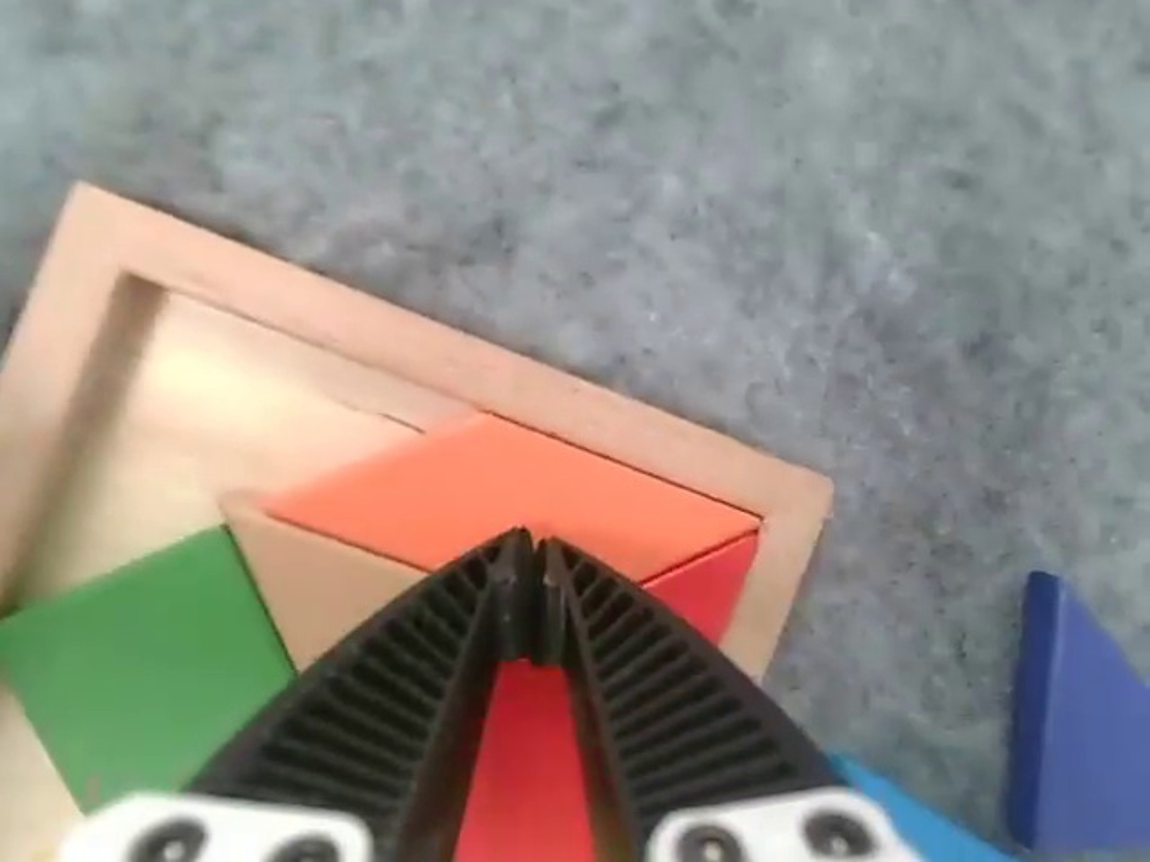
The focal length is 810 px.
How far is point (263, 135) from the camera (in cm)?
12.5
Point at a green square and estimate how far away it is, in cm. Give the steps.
Pixel: (144, 654)
Edges: (34, 729), (269, 619)
Apparent size = √((269 - 34)² + (729 - 619)²) = 259 px
Real size ≈ 3.6 cm
Depth = focal length · real size / apparent size = 810 · 3.6 / 259 = 11.3 cm
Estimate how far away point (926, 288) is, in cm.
14.4
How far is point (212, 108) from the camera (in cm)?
12.3
